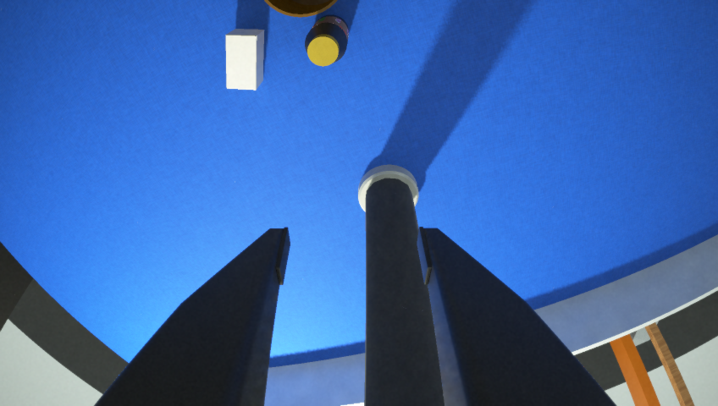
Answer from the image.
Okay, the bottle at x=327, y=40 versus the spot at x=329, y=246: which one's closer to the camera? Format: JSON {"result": "bottle at x=327, y=40"}
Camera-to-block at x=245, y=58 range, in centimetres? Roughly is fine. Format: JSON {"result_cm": 40}
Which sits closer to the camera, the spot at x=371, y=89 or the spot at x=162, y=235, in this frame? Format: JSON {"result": "spot at x=371, y=89"}
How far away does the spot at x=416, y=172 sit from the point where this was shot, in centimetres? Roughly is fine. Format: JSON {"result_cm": 54}
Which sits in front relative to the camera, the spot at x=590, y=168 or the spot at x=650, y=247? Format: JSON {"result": "spot at x=590, y=168"}
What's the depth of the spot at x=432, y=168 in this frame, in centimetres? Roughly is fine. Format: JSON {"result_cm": 54}
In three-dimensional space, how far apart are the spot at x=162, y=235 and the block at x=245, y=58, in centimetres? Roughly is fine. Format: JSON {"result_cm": 40}
